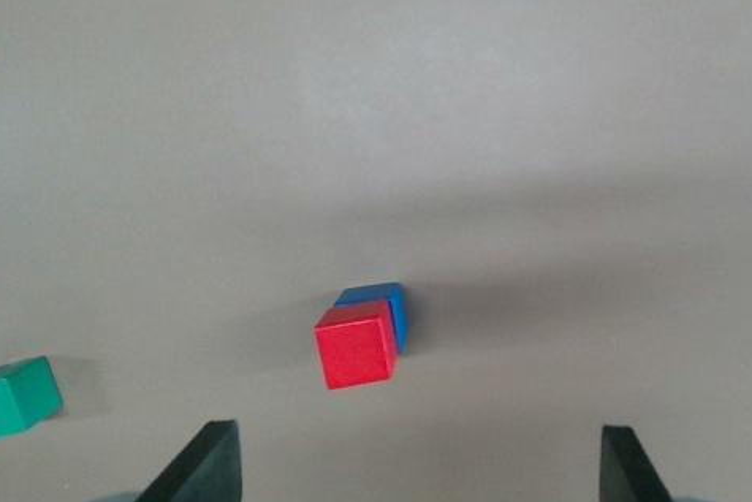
**sideways move needed to align with the blue cube at pixel (376, 292)?**
left 2.4 inches

**sideways move needed to align with the red block?**
left 2.6 inches

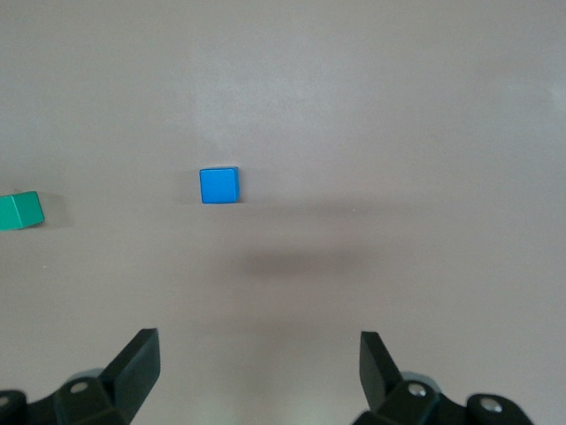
**sideways move needed to align with the blue cube at pixel (218, 181)?**
left 3.2 inches

